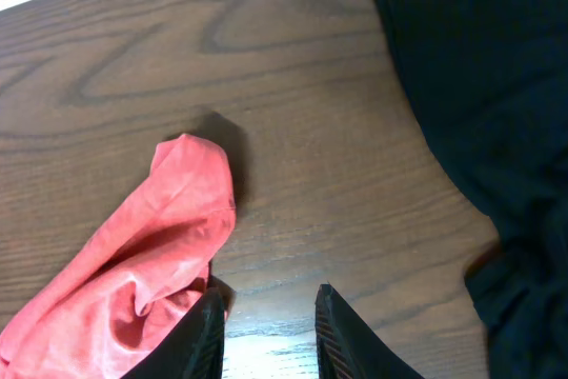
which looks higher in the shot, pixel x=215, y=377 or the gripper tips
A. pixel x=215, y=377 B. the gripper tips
B.
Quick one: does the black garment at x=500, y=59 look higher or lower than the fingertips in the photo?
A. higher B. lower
A.
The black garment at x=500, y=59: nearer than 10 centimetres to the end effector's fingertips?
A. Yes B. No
B.
